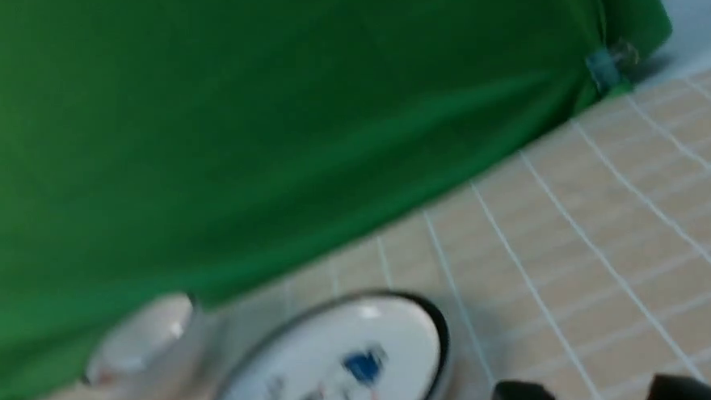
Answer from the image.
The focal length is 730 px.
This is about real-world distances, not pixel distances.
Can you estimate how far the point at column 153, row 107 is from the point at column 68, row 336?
It's about 25.9 centimeters.
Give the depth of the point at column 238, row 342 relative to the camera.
It's roughly 65.1 centimeters from the lens.
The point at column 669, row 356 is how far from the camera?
40.1 centimeters, roughly.
